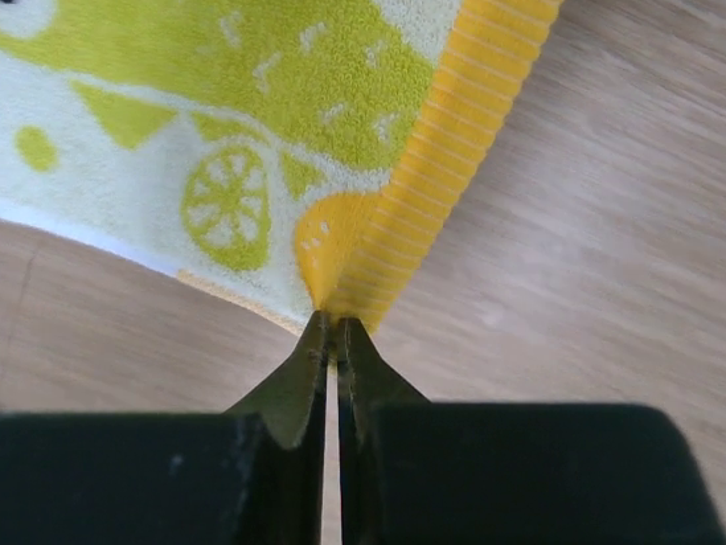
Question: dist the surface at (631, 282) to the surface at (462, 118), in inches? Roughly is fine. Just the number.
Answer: 3

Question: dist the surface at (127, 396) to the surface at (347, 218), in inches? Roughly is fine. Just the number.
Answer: 5

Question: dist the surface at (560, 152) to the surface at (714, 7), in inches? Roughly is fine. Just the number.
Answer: 2

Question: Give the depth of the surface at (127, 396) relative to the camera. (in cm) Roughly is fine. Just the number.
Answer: 21

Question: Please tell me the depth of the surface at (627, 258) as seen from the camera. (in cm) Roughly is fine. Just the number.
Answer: 16

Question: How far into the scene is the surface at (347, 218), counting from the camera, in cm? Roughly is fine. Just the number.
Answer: 15

